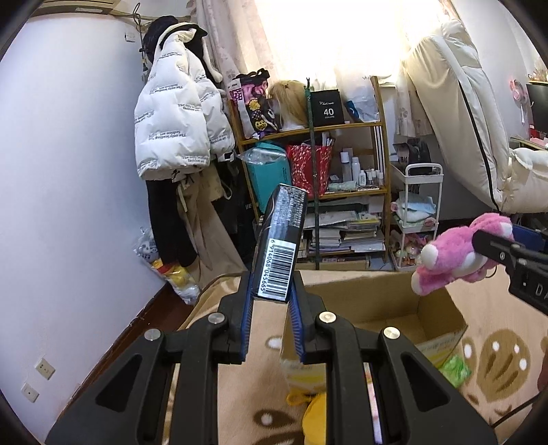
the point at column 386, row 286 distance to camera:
11.7 inches
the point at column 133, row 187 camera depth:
37.8 inches
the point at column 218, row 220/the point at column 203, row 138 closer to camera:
The point at column 203, row 138
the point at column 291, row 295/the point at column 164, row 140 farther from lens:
The point at column 164, row 140
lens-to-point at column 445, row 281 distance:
4.9 inches
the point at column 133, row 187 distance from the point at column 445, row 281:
49.0 inches
